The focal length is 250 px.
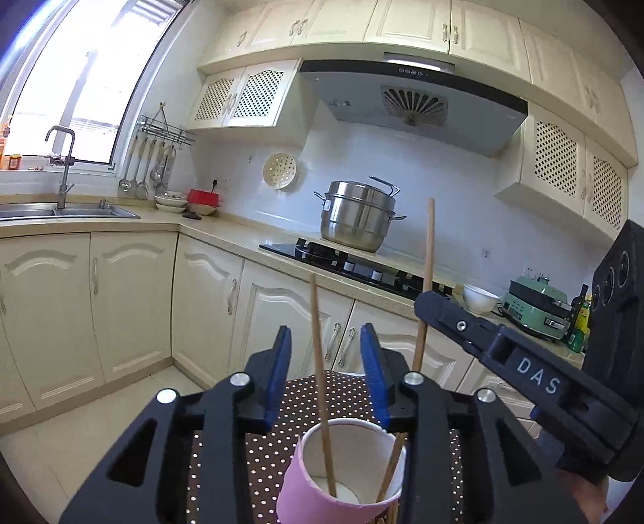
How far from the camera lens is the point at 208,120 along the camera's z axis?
1139 mm

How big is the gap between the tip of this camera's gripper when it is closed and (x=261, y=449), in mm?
202

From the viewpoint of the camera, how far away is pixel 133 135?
0.919 meters

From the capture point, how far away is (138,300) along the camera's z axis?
83.7 centimetres

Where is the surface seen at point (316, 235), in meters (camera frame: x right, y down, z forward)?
(-0.032, -0.149, 1.071)

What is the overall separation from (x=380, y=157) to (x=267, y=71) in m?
0.765

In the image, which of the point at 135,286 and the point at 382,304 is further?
the point at 135,286

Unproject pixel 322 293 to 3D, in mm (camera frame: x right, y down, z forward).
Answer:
(-5, 69, 725)

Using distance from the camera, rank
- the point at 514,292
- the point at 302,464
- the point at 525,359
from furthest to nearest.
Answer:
the point at 514,292 → the point at 302,464 → the point at 525,359

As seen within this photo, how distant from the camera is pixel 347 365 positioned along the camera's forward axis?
0.716 metres

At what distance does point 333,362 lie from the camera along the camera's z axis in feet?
2.407

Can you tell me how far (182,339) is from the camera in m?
1.026

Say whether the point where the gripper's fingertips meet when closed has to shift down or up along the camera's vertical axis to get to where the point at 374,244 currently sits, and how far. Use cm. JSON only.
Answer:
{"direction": "up", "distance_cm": 12.8}

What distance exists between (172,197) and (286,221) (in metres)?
0.717

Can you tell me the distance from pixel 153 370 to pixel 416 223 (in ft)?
4.978

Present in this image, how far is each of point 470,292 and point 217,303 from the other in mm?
949

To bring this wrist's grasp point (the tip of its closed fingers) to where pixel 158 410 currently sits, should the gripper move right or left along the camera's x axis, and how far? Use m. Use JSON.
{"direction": "left", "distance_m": 0.050}

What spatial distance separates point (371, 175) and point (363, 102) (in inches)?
14.36

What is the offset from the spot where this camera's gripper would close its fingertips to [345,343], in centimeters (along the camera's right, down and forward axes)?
(6.3, 18.4, 58.1)

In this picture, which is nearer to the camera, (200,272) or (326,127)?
(200,272)

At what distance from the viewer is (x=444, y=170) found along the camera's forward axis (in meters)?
1.018

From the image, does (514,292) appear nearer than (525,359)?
No

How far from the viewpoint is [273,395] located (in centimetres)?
7.1

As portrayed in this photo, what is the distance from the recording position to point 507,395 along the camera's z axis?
55.5 cm

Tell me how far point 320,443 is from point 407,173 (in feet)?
3.835

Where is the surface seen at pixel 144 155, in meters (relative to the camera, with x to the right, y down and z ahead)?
(-1.036, -0.656, 1.041)

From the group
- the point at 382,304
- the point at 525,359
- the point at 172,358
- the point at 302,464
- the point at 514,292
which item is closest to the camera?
the point at 525,359
